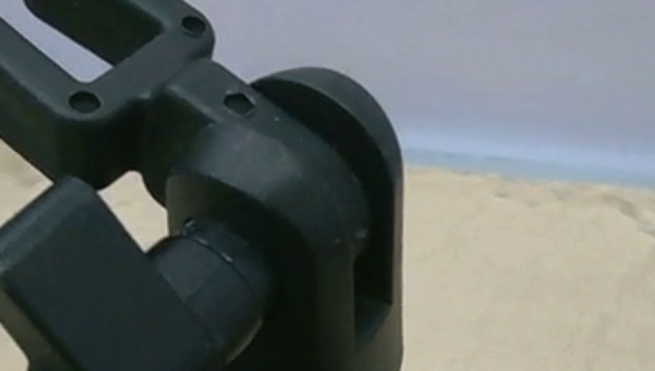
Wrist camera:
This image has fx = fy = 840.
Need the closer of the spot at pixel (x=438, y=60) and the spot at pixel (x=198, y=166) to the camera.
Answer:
The spot at pixel (x=198, y=166)
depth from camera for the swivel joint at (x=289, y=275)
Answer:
97 millimeters
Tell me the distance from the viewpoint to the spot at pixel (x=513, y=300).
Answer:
455 millimeters
